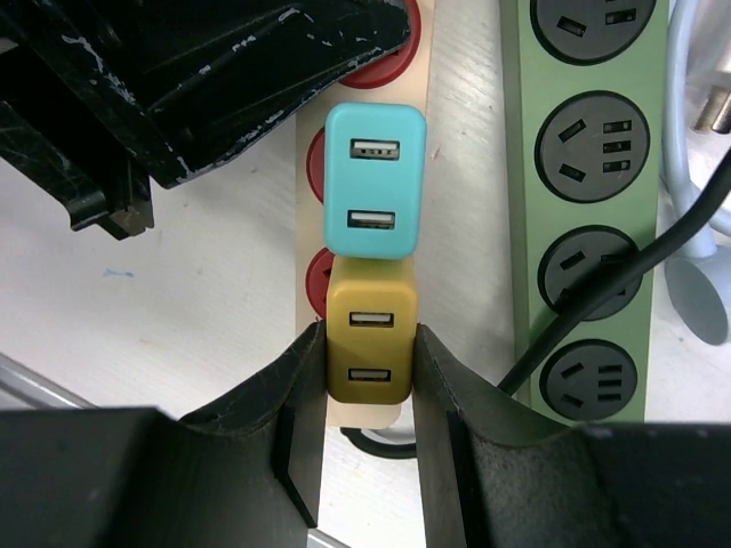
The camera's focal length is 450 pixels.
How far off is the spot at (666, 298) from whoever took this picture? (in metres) From the viewpoint of this photo, the spot at (666, 298) is 0.195 m away.
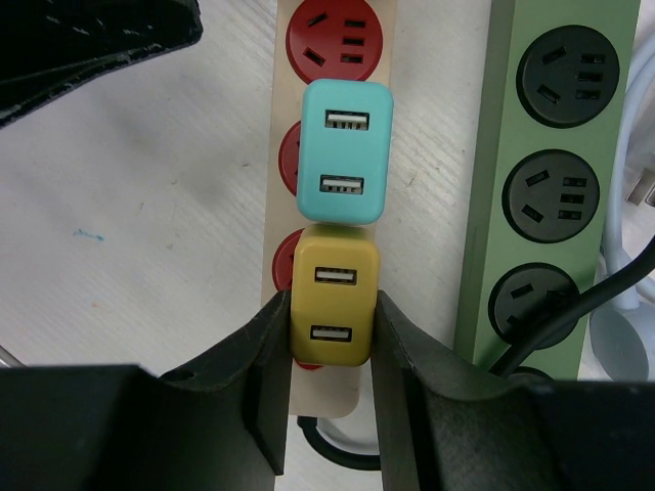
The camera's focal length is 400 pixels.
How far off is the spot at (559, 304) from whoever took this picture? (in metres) From the viewpoint of this photo, the spot at (559, 304) is 0.161 m away.
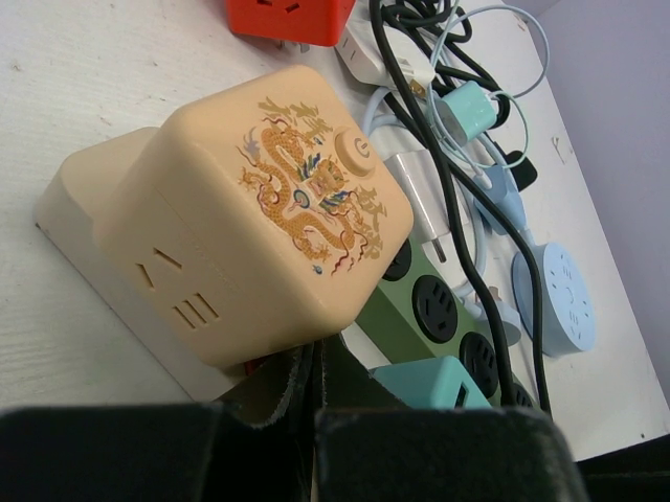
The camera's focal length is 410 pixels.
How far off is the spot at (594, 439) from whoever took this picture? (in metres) From the viewpoint of this photo, the spot at (594, 439) is 0.369 m away.
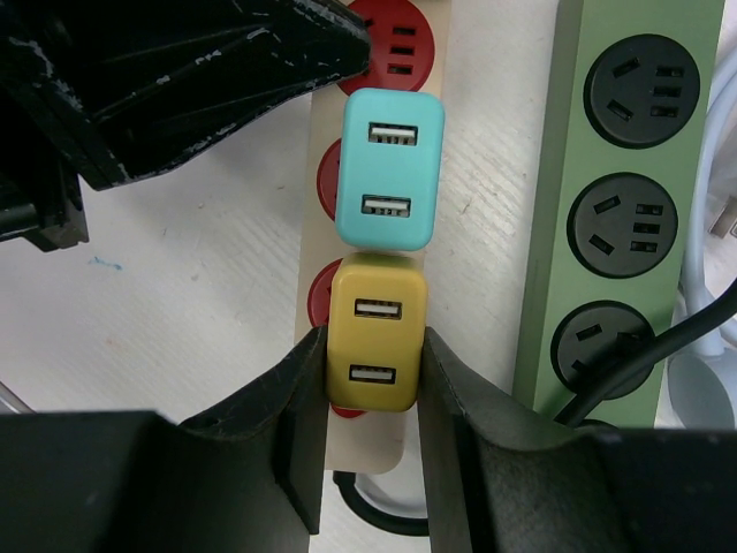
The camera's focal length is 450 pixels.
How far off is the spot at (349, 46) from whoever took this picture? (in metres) From the viewpoint of this photo, the spot at (349, 46) is 0.130 m away.
